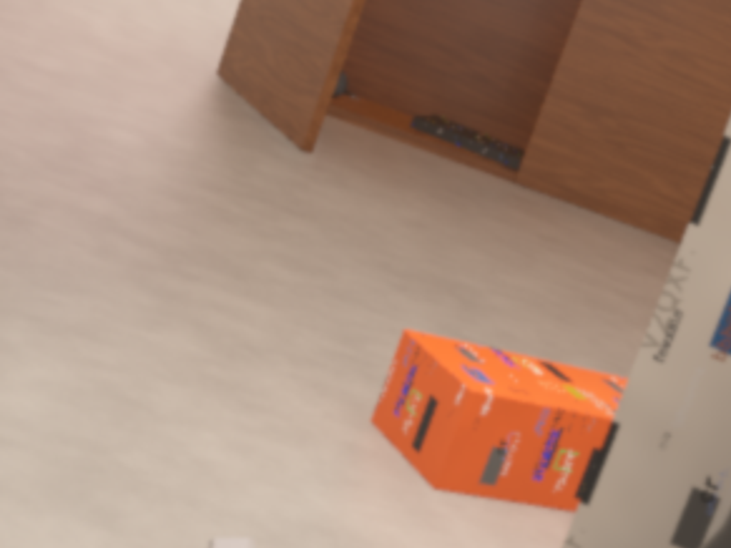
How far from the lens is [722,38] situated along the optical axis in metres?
2.29

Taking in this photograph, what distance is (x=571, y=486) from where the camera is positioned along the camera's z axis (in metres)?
1.01

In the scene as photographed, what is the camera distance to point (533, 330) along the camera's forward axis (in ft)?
4.85

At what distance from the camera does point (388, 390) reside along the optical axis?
1.05m

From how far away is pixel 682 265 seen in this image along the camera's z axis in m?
0.51

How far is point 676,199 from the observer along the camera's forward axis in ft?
7.67
